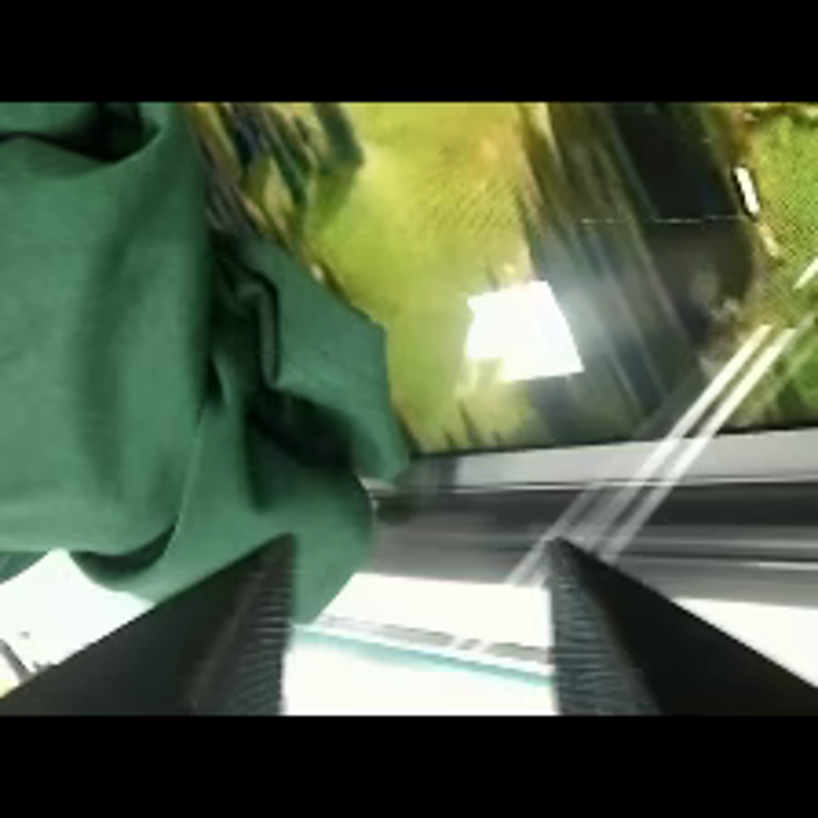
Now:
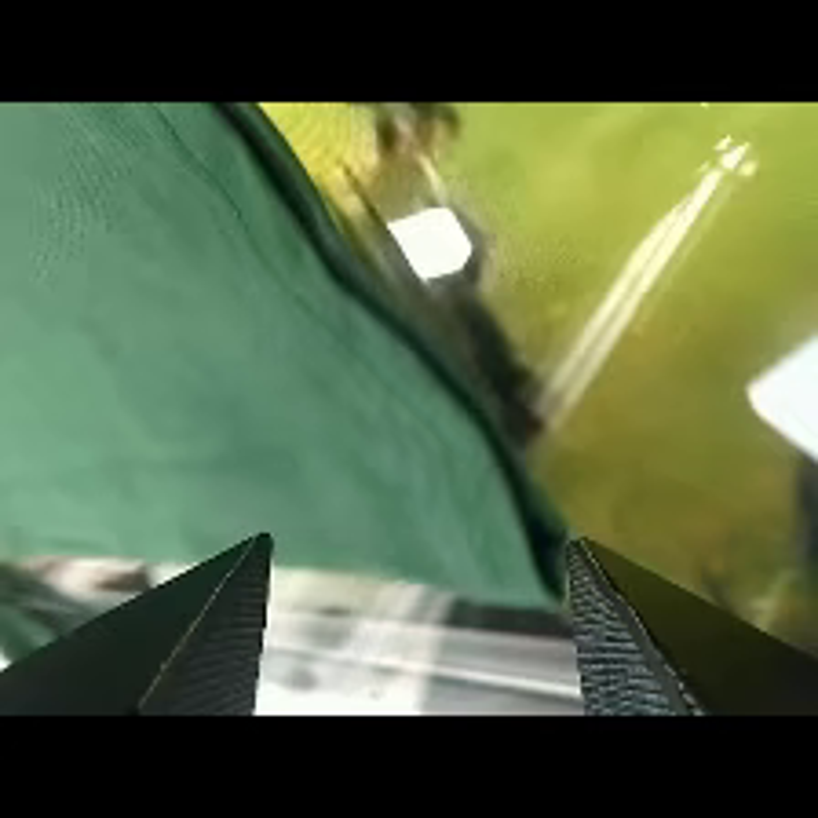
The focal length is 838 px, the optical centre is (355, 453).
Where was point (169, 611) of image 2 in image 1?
on the gripper
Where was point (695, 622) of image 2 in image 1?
on the gripper
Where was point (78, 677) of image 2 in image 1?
on the gripper
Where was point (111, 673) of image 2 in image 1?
on the gripper
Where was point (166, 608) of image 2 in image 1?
on the gripper
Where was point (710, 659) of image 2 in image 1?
on the gripper
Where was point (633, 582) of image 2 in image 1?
on the gripper
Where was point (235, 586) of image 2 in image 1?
on the gripper
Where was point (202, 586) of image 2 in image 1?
on the gripper
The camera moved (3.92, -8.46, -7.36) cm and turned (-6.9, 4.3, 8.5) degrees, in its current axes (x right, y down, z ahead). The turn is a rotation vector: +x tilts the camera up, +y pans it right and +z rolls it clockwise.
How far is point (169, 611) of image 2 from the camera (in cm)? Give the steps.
Same point in image 1: it moves with the camera, so can't triangulate
Depth by eye ≈ 14.0 cm
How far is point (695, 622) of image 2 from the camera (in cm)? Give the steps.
Same point in image 1: it moves with the camera, so can't triangulate
Depth by eye ≈ 13.3 cm
